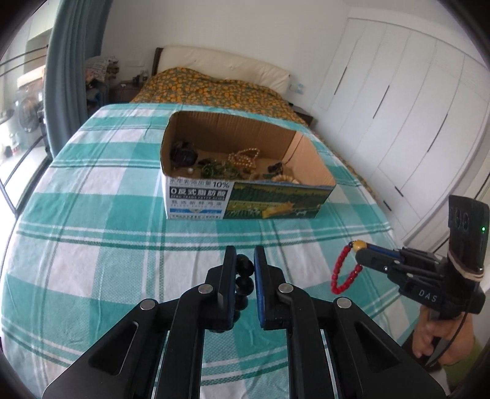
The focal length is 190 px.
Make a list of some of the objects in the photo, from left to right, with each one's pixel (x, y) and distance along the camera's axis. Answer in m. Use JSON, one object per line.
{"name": "wooden nightstand", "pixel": [125, 91], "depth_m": 1.641}
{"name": "orange floral blanket", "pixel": [177, 85], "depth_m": 1.583}
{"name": "cardboard box", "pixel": [216, 135], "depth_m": 0.395}
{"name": "cream leather headboard", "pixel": [217, 64], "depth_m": 1.772}
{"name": "wooden nightstand", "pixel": [308, 118], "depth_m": 2.438}

